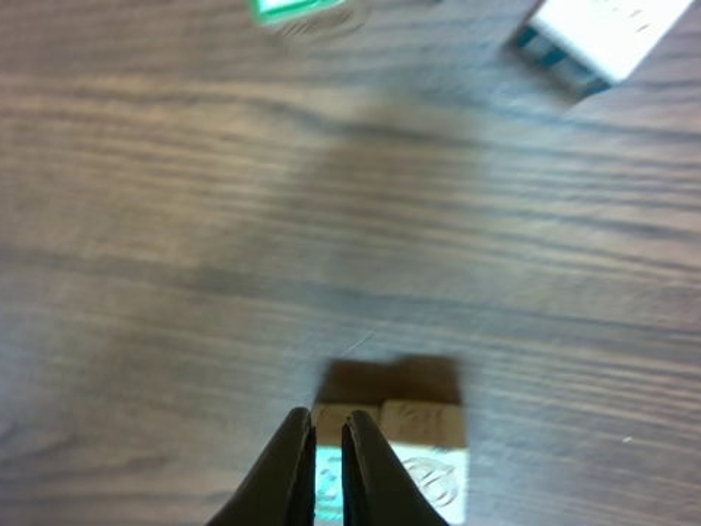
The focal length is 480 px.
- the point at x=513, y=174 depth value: 6.5 inches.
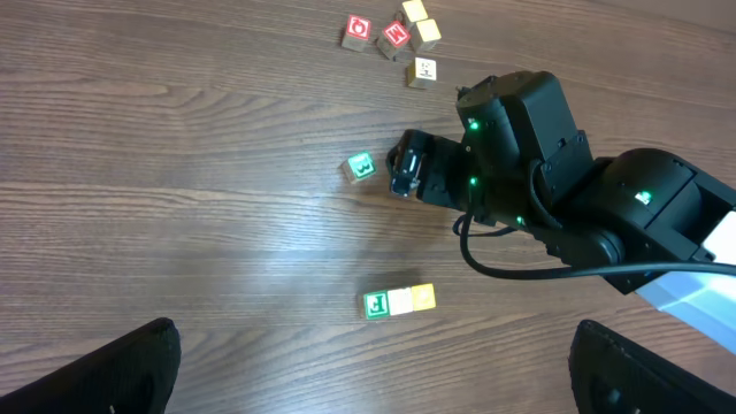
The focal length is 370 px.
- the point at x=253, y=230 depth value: 17.4 inches.
